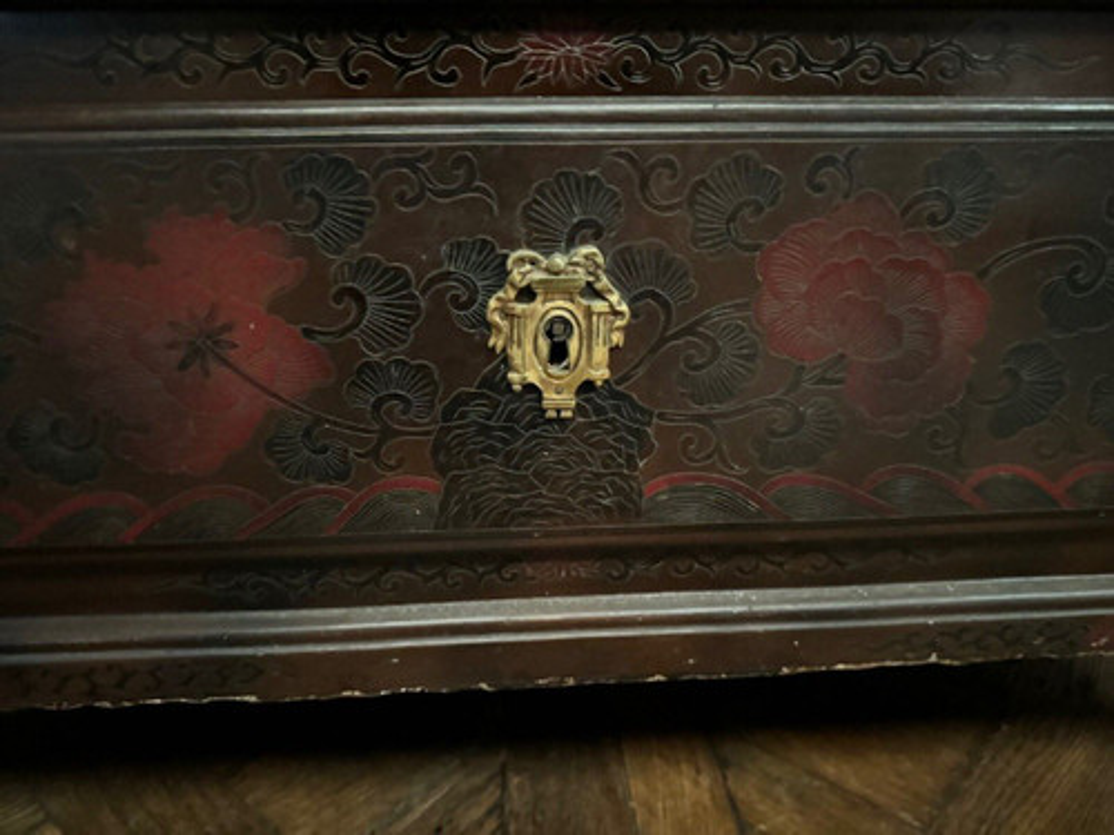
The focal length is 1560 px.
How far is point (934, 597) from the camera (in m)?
0.761
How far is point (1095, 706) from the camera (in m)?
0.881
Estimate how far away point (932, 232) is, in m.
0.691
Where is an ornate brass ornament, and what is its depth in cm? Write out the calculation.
Pixel: (558, 323)
Edge pixels: (555, 417), (558, 254)
Apparent size = √((558 - 555)² + (417 - 254)²) = 163 px
Real size ≈ 7.2 cm
Depth = focal length · real size / apparent size = 1560 · 7.2 / 163 = 68.9 cm
